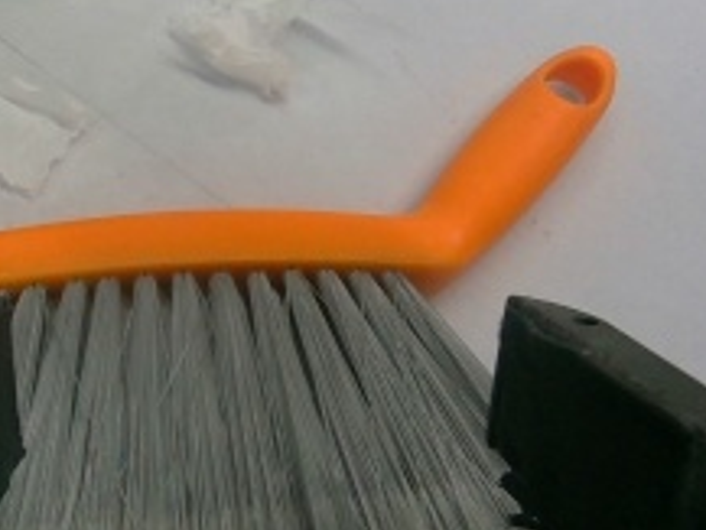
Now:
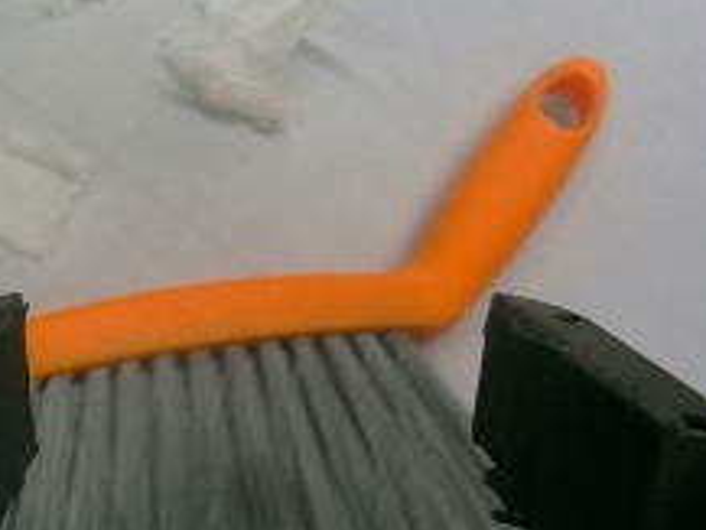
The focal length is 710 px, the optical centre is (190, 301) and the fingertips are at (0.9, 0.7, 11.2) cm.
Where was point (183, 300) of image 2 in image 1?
[172, 226]
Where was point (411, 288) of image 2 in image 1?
[412, 233]
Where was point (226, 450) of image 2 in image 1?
[206, 373]
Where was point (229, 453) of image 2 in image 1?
[210, 377]
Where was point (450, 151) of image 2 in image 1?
[456, 125]
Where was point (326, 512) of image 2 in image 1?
[313, 445]
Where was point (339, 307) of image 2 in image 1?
[336, 244]
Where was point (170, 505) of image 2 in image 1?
[142, 420]
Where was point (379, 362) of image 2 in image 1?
[375, 302]
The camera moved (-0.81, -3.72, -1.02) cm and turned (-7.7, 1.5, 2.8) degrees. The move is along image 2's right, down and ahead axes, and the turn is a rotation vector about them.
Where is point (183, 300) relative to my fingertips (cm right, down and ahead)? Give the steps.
Same point in image 1: (172, 226)
Lens distortion: small
With the camera's turn undone = (172, 226) rotated by (7.7, -1.5, -2.8) degrees = (147, 129)
Shift in y = 129 - 300 = -171 px
Pixels from centre = 129 - 301 = -172 px
Depth = (focal length · move down - pixels from centre · move ahead) / shift = (710 · (-3.72) - (-172) · (-1.02)) / (-171) = (-2641.2 - 175.44) / (-171) = -2816.64 / (-171) = 16.5 cm
Right of the camera = (x - centre x) · depth / focal length = (183 - 190) · 16.5 / 710 = -0.2 cm
Down from the camera = (y - centre y) · depth / focal length = (300 - 301) · 16.5 / 710 = 0.0 cm
From the fingertips = (right, down, depth) - fingertips = (-0.2, 0.0, 16.5) - (0.9, 0.7, 11.2) = (-1.1, -0.7, 5.3) cm
Between the fingers? no
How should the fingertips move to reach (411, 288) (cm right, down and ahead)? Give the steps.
Same point in image 1: (412, 233)
Lens distortion: small
With the camera's turn undone = (412, 233) rotated by (7.7, -1.5, -2.8) degrees = (391, 125)
Shift in y = 125 - 288 = -163 px
Pixels from centre = 125 - 301 = -176 px
Depth = (focal length · move down - pixels from centre · move ahead) / shift = (710 · (-3.72) - (-176) · (-1.02)) / (-163) = (-2641.2 - 179.52) / (-163) = -2820.72 / (-163) = 17.3 cm
Right of the camera = (x - centre x) · depth / focal length = (411 - 190) · 17.3 / 710 = 5.4 cm
Down from the camera = (y - centre y) · depth / focal length = (288 - 301) · 17.3 / 710 = -0.3 cm
From the fingertips = (right, down, depth) - fingertips = (5.4, -0.3, 17.3) - (0.9, 0.7, 11.2) = (4.5, -1.0, 6.1) cm
Between the fingers? no
